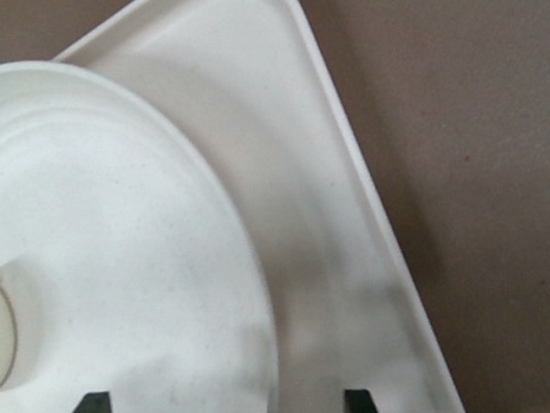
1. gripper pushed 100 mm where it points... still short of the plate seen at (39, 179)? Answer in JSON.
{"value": false}
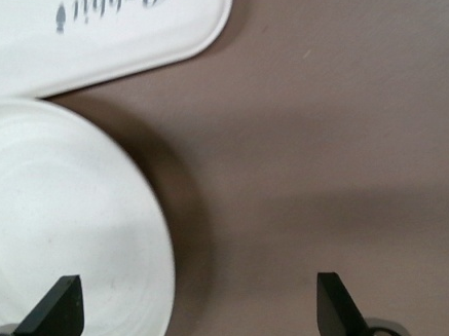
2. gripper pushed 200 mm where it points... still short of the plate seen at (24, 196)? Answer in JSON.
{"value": false}
